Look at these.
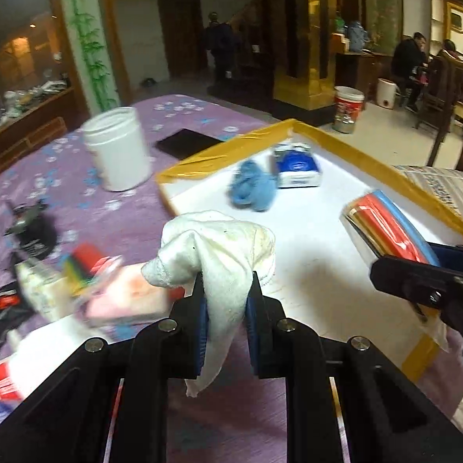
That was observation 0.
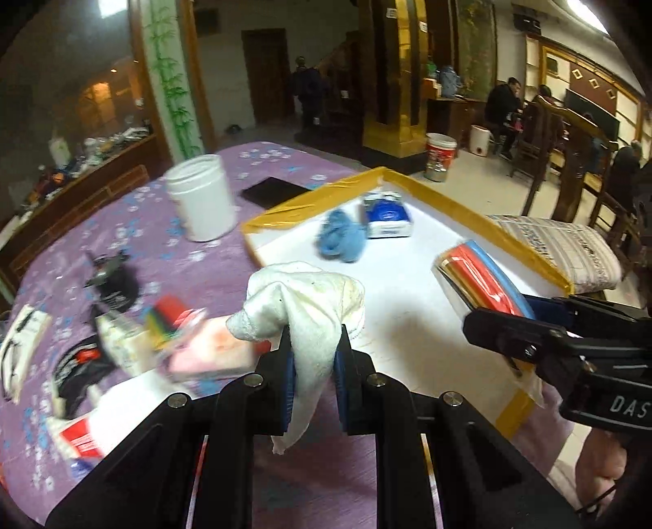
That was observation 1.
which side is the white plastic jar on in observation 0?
Left
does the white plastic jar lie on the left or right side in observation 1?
Left
